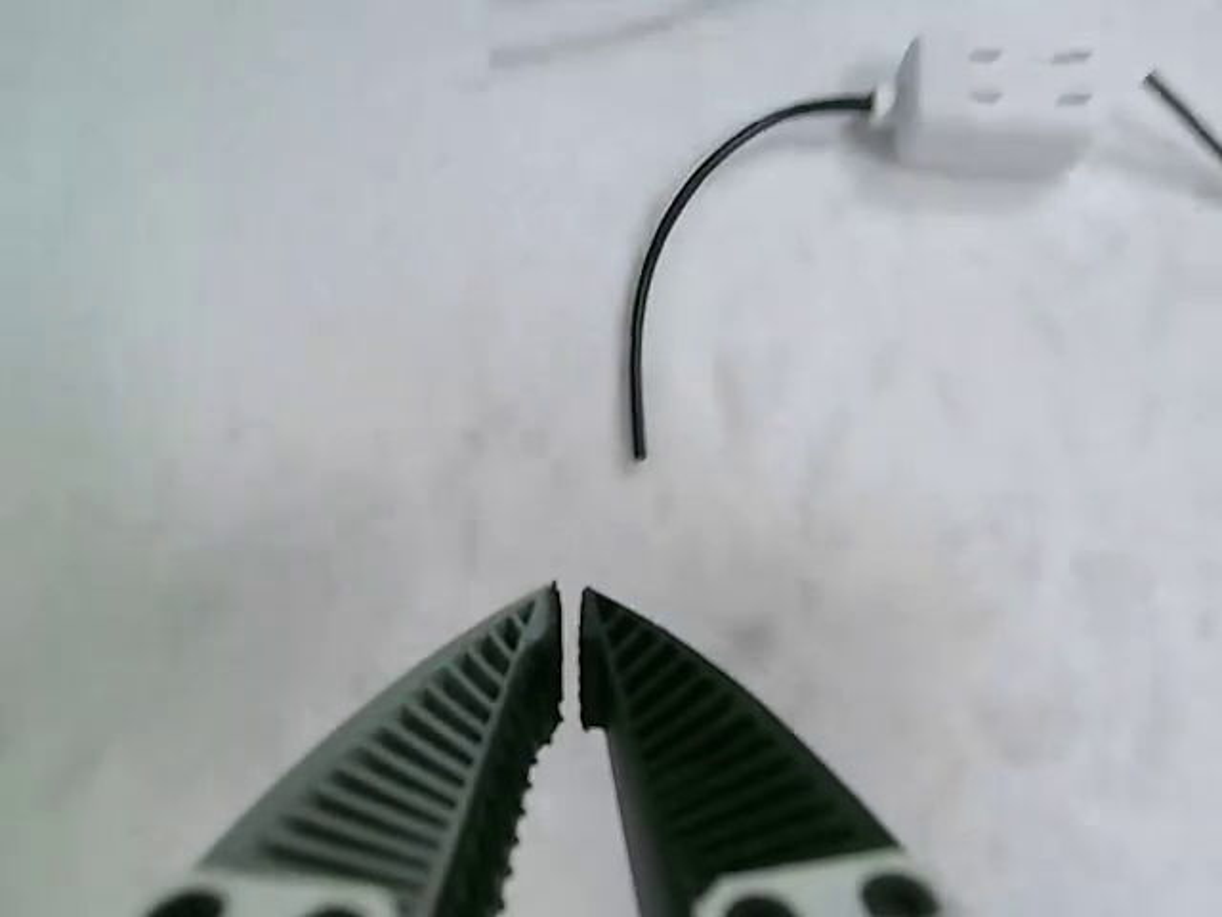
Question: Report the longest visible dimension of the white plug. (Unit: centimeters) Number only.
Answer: 4.9

